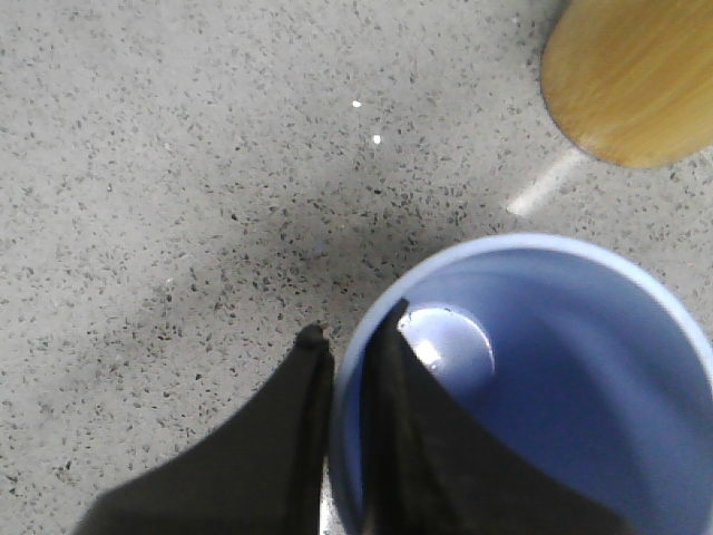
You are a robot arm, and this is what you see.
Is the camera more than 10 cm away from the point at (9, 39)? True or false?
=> True
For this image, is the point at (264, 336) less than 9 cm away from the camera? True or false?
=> False
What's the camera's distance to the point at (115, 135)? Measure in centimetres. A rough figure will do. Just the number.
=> 23
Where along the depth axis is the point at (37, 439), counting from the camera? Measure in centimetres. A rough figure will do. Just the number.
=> 22
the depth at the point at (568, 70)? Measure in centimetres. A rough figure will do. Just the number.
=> 21
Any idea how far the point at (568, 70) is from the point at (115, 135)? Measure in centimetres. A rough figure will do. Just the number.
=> 19
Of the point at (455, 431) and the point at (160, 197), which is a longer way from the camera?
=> point at (160, 197)
